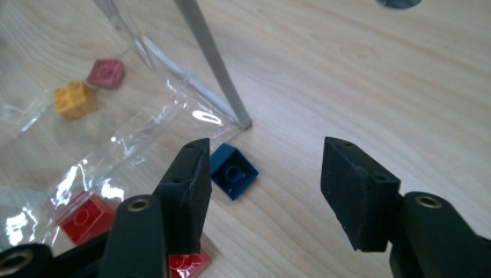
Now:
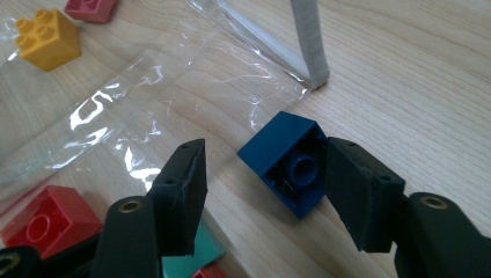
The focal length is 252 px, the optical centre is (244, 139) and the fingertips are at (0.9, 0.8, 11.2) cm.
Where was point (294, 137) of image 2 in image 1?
[225, 156]
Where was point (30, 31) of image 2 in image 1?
[65, 96]
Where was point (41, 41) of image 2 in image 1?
[72, 102]
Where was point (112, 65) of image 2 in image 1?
[121, 117]
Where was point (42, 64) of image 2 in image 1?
[70, 116]
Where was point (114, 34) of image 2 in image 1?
[121, 95]
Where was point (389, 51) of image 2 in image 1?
[286, 106]
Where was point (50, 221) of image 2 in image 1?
[89, 213]
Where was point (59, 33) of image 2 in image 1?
[85, 96]
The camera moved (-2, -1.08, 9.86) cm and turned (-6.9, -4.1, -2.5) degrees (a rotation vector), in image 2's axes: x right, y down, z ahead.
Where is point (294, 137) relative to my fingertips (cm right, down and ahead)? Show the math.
In image 1: (225, 156)
Lens distortion: small
With the camera's turn undone = (225, 156) rotated by (6.9, 4.1, 2.5) degrees = (243, 125)
Parallax in x = 243 − 294 = -51 px
Pixels from centre = 243 − 244 = -1 px
Depth = (focal length × move right − pixels from centre × move ahead) / parallax = (252 × (-2) − (-1) × 9.86) / (-51) = (-504 − (-9.86)) / (-51) = -494.14 / (-51) = 9.7 cm
Right of the camera = (x − centre x) × depth / focal length = (294 − 244) × 9.7 / 252 = 1.9 cm
Down from the camera = (y − centre y) × depth / focal length = (137 − 139) × 9.7 / 252 = -0.1 cm
From the fingertips = (right, down, depth) − fingertips = (1.9, -0.1, 9.7) − (0.9, 0.8, 11.2) = (1.0, -0.9, -1.5) cm
Is that point where the fingertips would close? maybe
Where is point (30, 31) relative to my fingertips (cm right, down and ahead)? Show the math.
In image 1: (65, 96)
Lens distortion: small
With the camera's turn undone = (65, 96) rotated by (6.9, 4.1, 2.5) degrees = (89, 59)
Parallax in x = 89 − 30 = 59 px
Pixels from centre = 89 − 244 = -155 px
Depth = (focal length × move right − pixels from centre × move ahead) / parallax = (252 × (-2) − (-155) × 9.86) / 59 = (-504 − (-1528.3)) / 59 = 1024.3 / 59 = 17.4 cm
Right of the camera ≈ -14.9 cm
Down from the camera ≈ -7.6 cm
From the fingertips = (right, down, depth) − fingertips = (-14.9, -7.6, 17.4) − (0.9, 0.8, 11.2) = (-15.8, -8.4, 6.2) cm
Is that point where the fingertips would close? no
